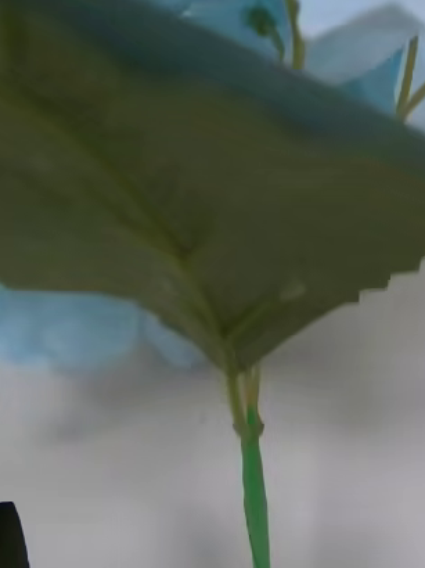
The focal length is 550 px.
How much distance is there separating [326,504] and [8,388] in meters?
0.097

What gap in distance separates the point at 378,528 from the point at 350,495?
1.1 centimetres

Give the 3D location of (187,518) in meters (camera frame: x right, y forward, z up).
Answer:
(-0.007, 0.154, -0.064)

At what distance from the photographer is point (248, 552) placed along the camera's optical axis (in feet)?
0.493

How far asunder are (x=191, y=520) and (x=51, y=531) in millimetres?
41

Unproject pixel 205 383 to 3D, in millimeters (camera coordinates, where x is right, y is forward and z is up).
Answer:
(-2, 156, -28)

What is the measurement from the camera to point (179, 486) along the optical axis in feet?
0.509

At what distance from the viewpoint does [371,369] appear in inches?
5.76

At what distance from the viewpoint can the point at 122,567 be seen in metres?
0.157

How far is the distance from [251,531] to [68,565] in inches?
2.09

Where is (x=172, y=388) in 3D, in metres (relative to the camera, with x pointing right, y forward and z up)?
(-0.011, 0.157, -0.029)

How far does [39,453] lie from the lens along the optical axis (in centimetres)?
16.4

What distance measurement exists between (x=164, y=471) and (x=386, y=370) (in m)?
0.068

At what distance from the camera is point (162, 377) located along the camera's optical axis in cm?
15.8

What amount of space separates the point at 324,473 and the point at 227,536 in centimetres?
3.2

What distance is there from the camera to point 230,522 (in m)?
0.152

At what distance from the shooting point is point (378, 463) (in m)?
0.145

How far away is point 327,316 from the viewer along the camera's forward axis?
0.491 ft
